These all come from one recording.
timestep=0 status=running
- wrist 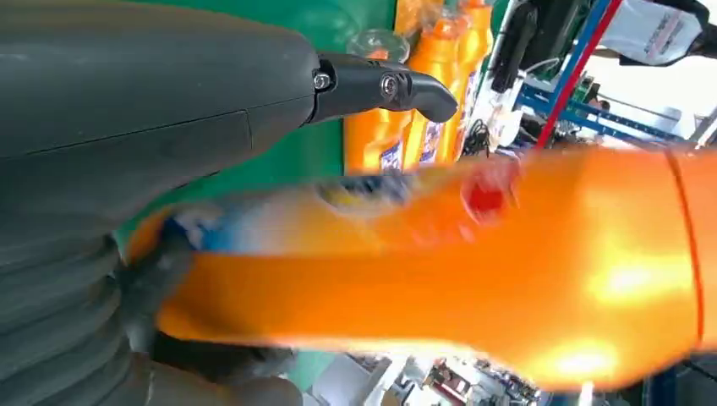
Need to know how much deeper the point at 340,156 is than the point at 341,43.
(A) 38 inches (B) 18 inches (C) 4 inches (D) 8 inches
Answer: (C)
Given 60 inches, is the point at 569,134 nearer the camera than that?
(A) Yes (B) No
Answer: (B)
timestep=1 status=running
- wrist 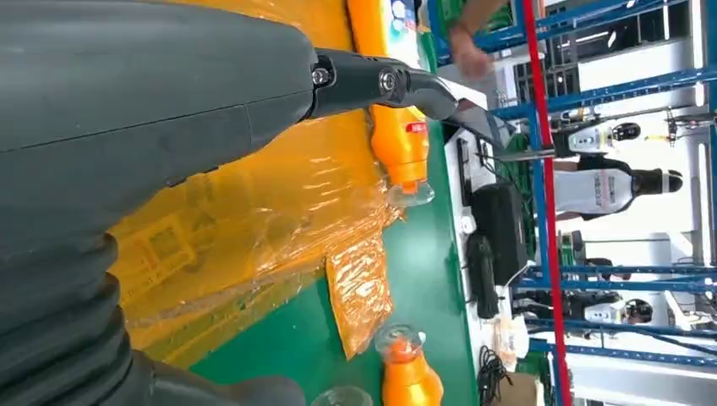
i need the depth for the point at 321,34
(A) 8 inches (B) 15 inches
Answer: (B)
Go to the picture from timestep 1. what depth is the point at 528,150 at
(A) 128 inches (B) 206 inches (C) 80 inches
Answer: (C)
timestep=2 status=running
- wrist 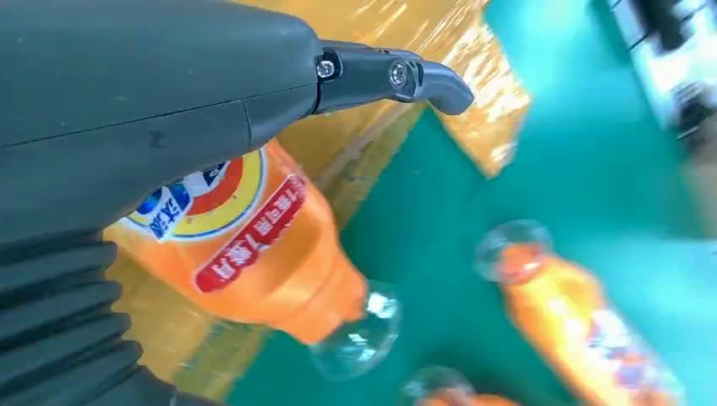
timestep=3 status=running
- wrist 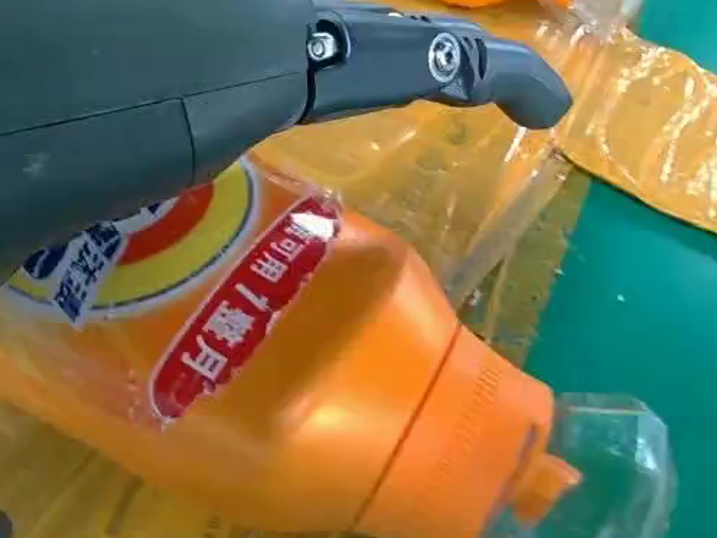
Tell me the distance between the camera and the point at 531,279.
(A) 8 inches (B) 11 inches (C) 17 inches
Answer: (A)
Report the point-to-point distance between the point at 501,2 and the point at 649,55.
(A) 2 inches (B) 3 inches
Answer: (B)
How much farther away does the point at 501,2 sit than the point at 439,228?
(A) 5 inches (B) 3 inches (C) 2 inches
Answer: (B)
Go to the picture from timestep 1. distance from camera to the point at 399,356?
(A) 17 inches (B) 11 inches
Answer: (A)
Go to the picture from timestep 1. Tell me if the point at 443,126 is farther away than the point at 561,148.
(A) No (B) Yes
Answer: (A)
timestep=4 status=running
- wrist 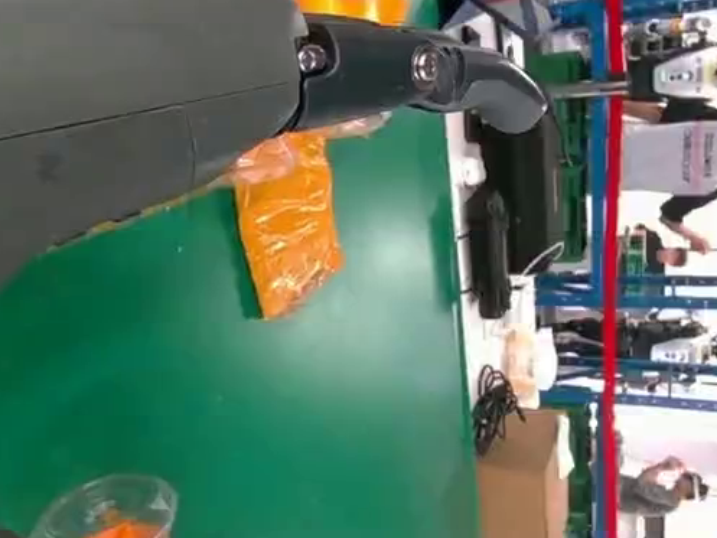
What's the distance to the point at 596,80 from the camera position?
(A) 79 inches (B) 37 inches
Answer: (A)
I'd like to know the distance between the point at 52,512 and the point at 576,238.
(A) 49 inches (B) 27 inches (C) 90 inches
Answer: (C)
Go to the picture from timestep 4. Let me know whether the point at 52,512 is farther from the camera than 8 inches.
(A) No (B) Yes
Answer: (B)
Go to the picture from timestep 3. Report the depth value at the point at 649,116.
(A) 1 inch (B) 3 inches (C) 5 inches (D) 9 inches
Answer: (D)
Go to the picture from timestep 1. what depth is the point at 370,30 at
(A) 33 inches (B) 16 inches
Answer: (B)
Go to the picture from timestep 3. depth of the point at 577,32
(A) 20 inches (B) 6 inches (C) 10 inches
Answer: (C)
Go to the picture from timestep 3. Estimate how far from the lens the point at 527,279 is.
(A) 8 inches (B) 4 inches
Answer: (A)
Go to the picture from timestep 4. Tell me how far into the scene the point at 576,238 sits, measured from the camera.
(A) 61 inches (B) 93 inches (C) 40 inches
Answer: (B)
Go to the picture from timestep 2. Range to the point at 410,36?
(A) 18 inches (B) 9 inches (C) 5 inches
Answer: (B)
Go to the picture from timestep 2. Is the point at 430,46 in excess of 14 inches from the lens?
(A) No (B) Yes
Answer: (A)
